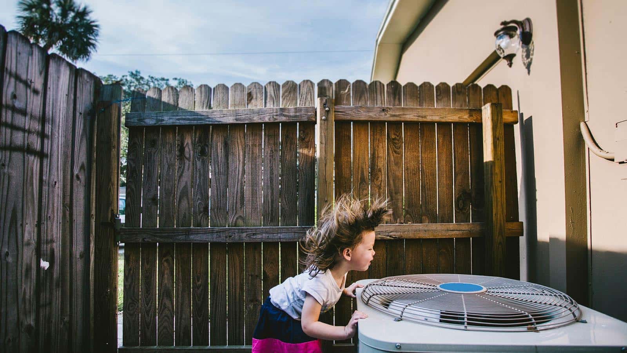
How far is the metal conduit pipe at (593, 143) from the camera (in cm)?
211.1
